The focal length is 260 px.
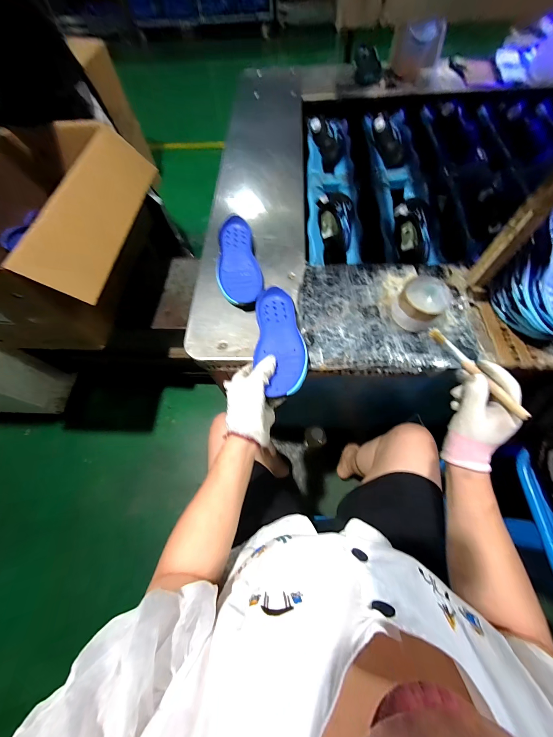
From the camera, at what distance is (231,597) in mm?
223

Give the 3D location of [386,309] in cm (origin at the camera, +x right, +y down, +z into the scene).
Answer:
(20.3, -10.9, 48.5)

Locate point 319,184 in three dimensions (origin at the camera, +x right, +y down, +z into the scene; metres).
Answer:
(0.116, -0.496, 0.708)

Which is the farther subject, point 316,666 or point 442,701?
point 316,666

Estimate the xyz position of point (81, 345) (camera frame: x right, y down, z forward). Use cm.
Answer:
(-55.6, -6.7, 75.2)

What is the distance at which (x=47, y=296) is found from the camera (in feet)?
1.890

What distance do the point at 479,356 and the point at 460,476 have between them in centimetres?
21.7

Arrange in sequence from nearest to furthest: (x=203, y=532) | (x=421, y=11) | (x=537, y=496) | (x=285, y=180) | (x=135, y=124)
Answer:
1. (x=203, y=532)
2. (x=537, y=496)
3. (x=285, y=180)
4. (x=421, y=11)
5. (x=135, y=124)

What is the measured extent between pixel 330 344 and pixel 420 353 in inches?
5.86

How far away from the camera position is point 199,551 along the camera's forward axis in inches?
12.40

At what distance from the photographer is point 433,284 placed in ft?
1.485

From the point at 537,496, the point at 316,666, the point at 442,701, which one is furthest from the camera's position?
the point at 537,496

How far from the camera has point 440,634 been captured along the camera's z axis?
198 millimetres

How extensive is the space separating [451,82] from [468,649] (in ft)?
3.883

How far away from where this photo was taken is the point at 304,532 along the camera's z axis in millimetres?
379

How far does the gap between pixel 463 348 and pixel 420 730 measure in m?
0.475

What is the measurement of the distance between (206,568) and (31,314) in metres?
0.700

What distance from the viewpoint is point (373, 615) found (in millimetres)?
190

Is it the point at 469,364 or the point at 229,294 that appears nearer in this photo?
the point at 469,364

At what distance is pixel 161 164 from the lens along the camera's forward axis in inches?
60.59

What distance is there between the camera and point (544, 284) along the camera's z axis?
396 millimetres

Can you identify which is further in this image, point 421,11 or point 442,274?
point 421,11

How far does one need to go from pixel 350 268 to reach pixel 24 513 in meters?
1.380
